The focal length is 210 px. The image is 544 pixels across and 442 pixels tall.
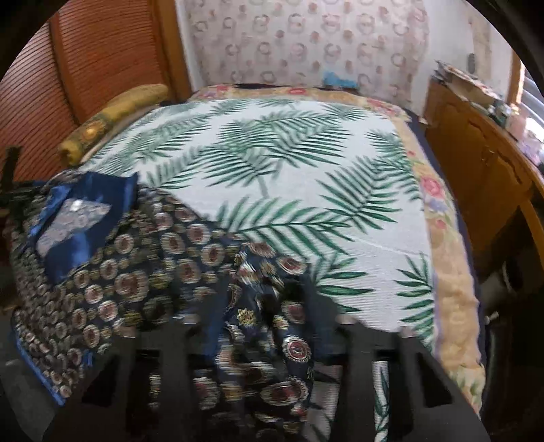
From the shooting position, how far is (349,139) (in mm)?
231

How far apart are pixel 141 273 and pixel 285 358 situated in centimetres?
10.1

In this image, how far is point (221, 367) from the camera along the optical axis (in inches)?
2.91

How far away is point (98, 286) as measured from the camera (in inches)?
4.27

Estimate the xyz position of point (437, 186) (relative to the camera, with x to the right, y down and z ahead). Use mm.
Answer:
(602, -137, 549)

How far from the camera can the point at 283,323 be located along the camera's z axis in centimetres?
9.2

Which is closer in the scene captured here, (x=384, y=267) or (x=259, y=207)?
(x=384, y=267)

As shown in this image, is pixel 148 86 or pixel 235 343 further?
pixel 148 86

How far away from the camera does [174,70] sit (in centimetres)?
105.0

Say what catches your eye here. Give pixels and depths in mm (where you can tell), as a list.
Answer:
- wooden dresser [476, 153]
- bedspread [272, 153]: 219 mm

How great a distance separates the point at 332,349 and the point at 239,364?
4.3 centimetres

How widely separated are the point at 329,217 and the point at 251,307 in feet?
0.308

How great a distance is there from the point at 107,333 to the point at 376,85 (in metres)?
2.192

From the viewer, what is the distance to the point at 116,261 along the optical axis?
12.3 centimetres

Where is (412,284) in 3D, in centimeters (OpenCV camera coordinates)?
(10.0, 4.1, 11.4)

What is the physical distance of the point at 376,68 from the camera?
50.56 inches

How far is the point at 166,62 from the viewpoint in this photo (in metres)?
0.952

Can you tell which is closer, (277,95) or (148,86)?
(148,86)
